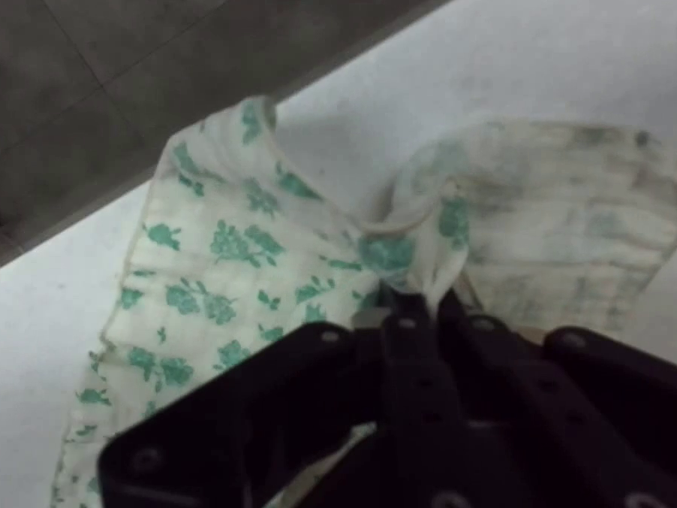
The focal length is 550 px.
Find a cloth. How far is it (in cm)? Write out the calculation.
Position in the image: (534, 222)
Endpoints: (106, 325), (657, 142)
Size in the image = √((657 − 106)² + (325 − 142)²) = 581 px
True size ≈ 19.0 cm
Distance = focal length × true size / size in the image = 550 × 19.0 / 581 = 18.0 cm
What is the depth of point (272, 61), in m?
1.05
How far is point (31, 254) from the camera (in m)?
0.20
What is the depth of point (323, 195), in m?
0.16
